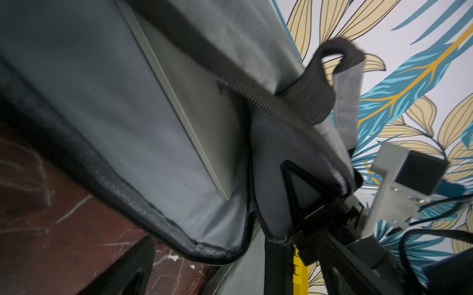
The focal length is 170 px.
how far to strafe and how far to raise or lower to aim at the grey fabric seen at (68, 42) left 10cm; up 10cm
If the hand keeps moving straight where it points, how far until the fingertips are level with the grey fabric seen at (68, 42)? roughly 5cm
